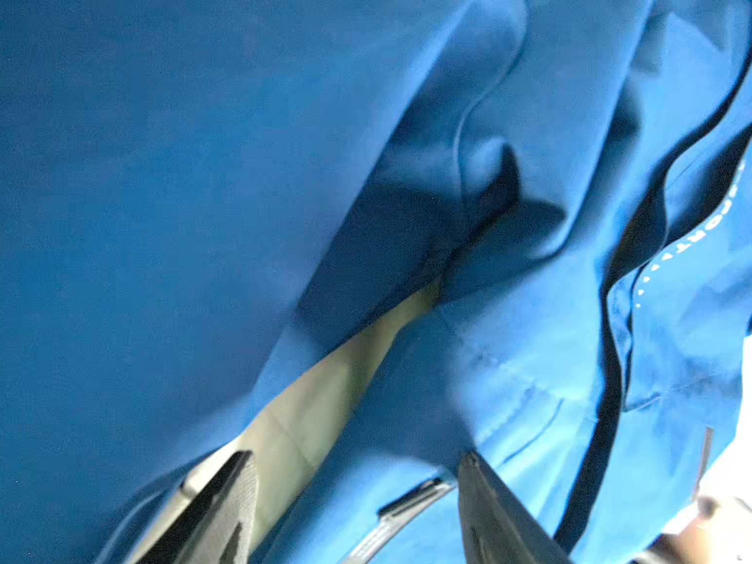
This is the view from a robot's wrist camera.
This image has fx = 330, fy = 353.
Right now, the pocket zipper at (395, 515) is 3 cm from the gripper tips.
